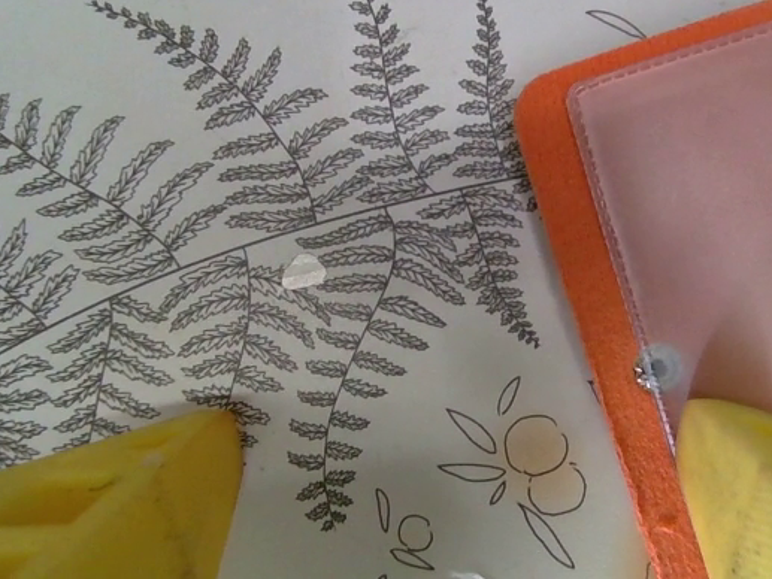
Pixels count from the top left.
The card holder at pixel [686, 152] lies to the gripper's right.
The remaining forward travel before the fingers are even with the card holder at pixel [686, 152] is 21 mm.
